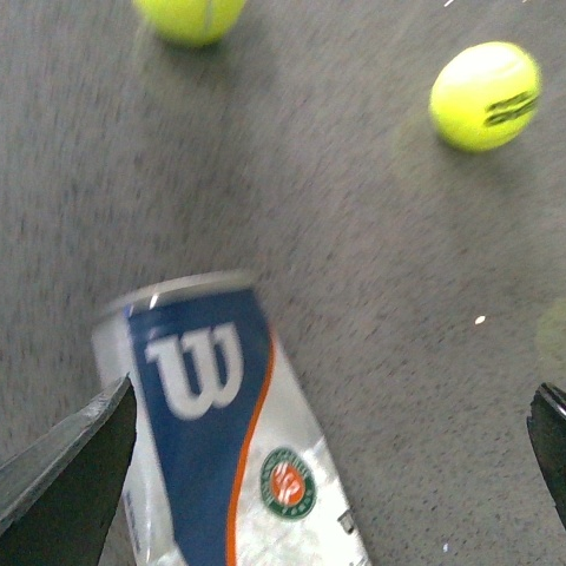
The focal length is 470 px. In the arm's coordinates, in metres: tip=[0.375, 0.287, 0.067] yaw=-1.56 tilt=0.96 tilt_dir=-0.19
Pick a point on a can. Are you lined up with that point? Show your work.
Can: at (234, 482)
Going straight down, the gripper lands at: (240, 436)
Error right in the picture ≈ -0.001 m
Error up in the picture ≈ -0.017 m
Picture right, in the arm's axes = (cos(yaw), sin(yaw)) = (cos(-1.56), sin(-1.56)) = (0.011, -1.000)
Picture up, in the arm's axes = (-sin(yaw), cos(yaw)) = (1.000, 0.011)
Move = error right * picture right + error up * picture up = -0.001 * (0.011, -1.000) + (-0.017) * (1.000, 0.011) = (-0.017, 0.001) m
New position = tip + move = (0.375, 0.287) + (-0.017, 0.001) = (0.358, 0.288) m
Length of the move = sqrt((-0.017)^2 + 0.001^2) = 0.017 m
Lined up (within 0.02 m)? 0.017 < 0.02, so yes
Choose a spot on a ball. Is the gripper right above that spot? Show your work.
Ball: at (485, 91)
Going straight down, the gripper lands at: (240, 436)
Error right in the picture ≈ 0.142 m
Error up in the picture ≈ 0.212 m
Picture right, in the arm's axes = (cos(yaw), sin(yaw)) = (cos(-1.56), sin(-1.56)) = (0.011, -1.000)
Picture up, in the arm's axes = (-sin(yaw), cos(yaw)) = (1.000, 0.011)
Move = error right * picture right + error up * picture up = 0.142 * (0.011, -1.000) + 0.212 * (1.000, 0.011) = (0.214, -0.140) m
New position = tip + move = (0.375, 0.287) + (0.214, -0.140) = (0.589, 0.147) m
Length of the move = sqrt(0.214^2 + (-0.140)^2) = 0.256 m
Lined up (within 0.02 m)? 0.256 >= 0.02, so no
